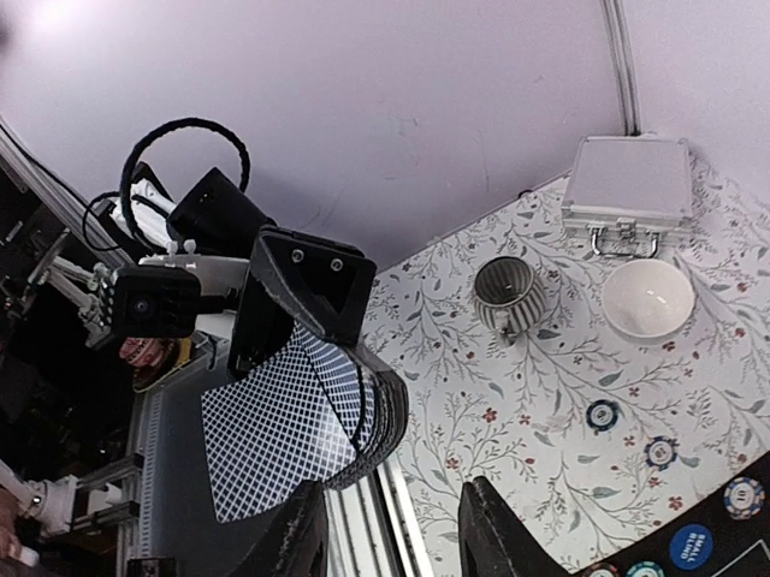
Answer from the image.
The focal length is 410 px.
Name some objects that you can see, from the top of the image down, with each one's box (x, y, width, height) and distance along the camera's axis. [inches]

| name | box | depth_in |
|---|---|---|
| silver metal case | [562, 137, 131, 120] | 20.8 |
| striped mug | [473, 256, 73, 90] | 22.0 |
| white bowl | [602, 260, 93, 81] | 18.1 |
| poker chip | [586, 399, 34, 35] | 16.5 |
| poker chip | [645, 436, 32, 35] | 14.0 |
| poker chip | [669, 524, 46, 47] | 10.7 |

